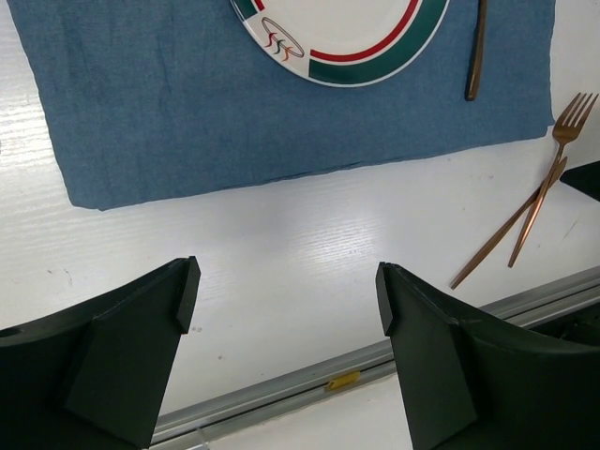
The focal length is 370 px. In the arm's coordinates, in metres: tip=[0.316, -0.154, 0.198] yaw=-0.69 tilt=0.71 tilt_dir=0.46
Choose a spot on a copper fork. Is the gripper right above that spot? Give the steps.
Copper fork: pixel (572, 121)
Going straight down, the gripper lands at: (222, 197)
Gap right in the picture: about 0.400 m
Gap up in the picture: about 0.073 m
Picture right, in the arm's axes = (cos(yaw), sin(yaw)) = (cos(-0.69), sin(-0.69)) = (0.771, -0.637)
Picture up, in the arm's axes = (-sin(yaw), cos(yaw)) = (0.637, 0.771)
Move = gap right * picture right + gap up * picture up = 0.400 * (0.771, -0.637) + 0.073 * (0.637, 0.771) = (0.355, -0.199) m
Target = tip + move = (0.316, -0.154) + (0.355, -0.199) = (0.671, -0.353) m
Distance to move = sqrt(0.355^2 + (-0.199)^2) = 0.407 m
Lined up (within 0.02 m)? 0.407 >= 0.02, so no
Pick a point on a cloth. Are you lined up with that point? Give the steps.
Cloth: pixel (167, 105)
Going straight down, the gripper lands at: (222, 197)
Gap right in the picture: about -0.040 m
Gap up in the picture: about 0.074 m
Picture right, in the arm's axes = (cos(yaw), sin(yaw)) = (cos(-0.69), sin(-0.69)) = (0.771, -0.637)
Picture up, in the arm's axes = (-sin(yaw), cos(yaw)) = (0.637, 0.771)
Move = gap right * picture right + gap up * picture up = -0.040 * (0.771, -0.637) + 0.074 * (0.637, 0.771) = (0.016, 0.083) m
Target = tip + move = (0.316, -0.154) + (0.016, 0.083) = (0.332, -0.071) m
Distance to move = sqrt(0.016^2 + 0.083^2) = 0.085 m
Lined up (within 0.02 m)? 0.085 >= 0.02, so no
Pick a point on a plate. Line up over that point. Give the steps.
Plate: pixel (334, 42)
Going straight down, the gripper lands at: (222, 197)
Gap right in the picture: about 0.095 m
Gap up in the picture: about 0.129 m
Picture right, in the arm's axes = (cos(yaw), sin(yaw)) = (cos(-0.69), sin(-0.69)) = (0.771, -0.637)
Picture up, in the arm's axes = (-sin(yaw), cos(yaw)) = (0.637, 0.771)
Move = gap right * picture right + gap up * picture up = 0.095 * (0.771, -0.637) + 0.129 * (0.637, 0.771) = (0.155, 0.039) m
Target = tip + move = (0.316, -0.154) + (0.155, 0.039) = (0.471, -0.115) m
Distance to move = sqrt(0.155^2 + 0.039^2) = 0.160 m
Lined up before the move (within 0.02 m)? 0.160 >= 0.02, so no
